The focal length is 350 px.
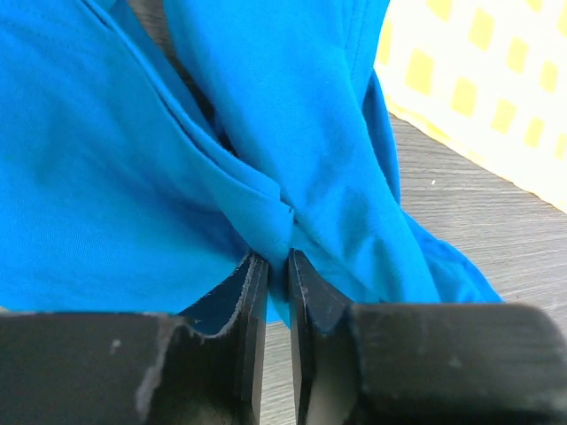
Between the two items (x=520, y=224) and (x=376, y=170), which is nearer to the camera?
(x=376, y=170)

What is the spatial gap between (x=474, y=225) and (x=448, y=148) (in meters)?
0.080

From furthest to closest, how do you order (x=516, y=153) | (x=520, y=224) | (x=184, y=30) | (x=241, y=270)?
(x=520, y=224) → (x=516, y=153) → (x=184, y=30) → (x=241, y=270)

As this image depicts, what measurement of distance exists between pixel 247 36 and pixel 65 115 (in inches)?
3.30

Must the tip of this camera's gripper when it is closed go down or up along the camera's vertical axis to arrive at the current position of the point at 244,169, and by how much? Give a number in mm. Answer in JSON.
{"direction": "up", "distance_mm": 36}

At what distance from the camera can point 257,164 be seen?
0.466 feet

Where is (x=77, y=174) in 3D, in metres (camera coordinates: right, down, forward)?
(-0.091, -0.017, 0.151)

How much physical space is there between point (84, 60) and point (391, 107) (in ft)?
0.577

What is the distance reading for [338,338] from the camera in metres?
0.040

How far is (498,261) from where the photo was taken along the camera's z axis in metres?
0.331

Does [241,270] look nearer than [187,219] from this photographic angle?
Yes

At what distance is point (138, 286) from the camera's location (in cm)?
16.8

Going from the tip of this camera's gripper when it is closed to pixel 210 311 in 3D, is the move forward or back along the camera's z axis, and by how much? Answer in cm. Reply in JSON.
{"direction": "back", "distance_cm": 6.9}

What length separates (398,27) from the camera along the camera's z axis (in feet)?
0.707

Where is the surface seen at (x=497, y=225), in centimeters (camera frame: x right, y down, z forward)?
(19.7, 1.0, 31.9)

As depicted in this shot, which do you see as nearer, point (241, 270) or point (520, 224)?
point (241, 270)

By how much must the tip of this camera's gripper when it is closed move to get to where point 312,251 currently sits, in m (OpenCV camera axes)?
(0.016, -0.001, 0.012)

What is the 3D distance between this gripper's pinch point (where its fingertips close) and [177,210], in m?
0.057

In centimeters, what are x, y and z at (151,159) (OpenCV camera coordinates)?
(-6.1, -2.5, 15.9)

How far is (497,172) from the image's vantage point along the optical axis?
301mm

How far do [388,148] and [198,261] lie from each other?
5.05 inches

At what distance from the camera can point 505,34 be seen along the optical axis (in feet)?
0.883

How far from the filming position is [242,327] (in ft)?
0.230

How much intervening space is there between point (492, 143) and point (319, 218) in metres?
0.216

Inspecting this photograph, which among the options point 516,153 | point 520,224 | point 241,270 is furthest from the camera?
point 520,224

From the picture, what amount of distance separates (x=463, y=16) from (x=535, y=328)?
27.8cm

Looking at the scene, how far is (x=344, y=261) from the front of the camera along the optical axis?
0.519 feet
